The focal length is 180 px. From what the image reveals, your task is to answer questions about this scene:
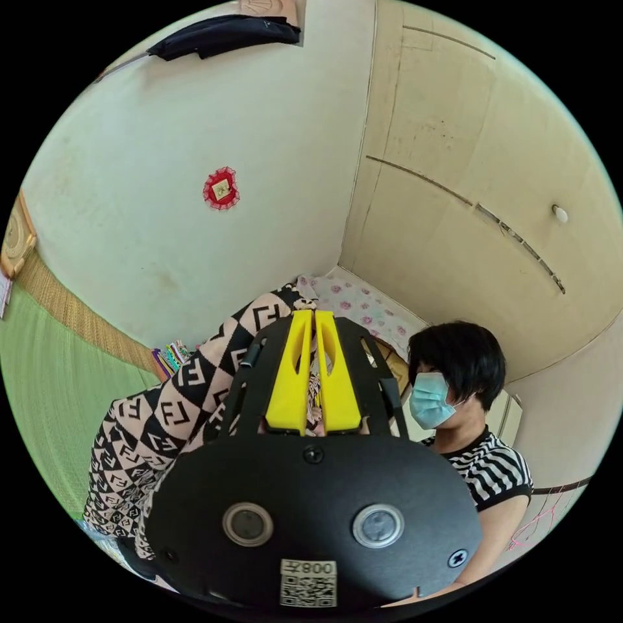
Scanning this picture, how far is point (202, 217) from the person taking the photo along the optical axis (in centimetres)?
93.4

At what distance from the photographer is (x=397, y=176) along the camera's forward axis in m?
1.526

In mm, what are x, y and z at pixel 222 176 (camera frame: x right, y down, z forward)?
(-583, -867, 846)

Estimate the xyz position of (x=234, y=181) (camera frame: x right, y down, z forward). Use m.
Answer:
(-0.533, -0.883, 0.930)

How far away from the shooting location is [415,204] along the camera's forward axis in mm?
1634

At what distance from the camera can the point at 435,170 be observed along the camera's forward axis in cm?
123.6

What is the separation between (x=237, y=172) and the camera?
90.2cm

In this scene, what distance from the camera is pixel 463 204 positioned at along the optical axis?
1281 millimetres

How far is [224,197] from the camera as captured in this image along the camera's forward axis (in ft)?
3.158

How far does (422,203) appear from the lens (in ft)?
5.169

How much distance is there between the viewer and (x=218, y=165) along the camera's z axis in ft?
2.536
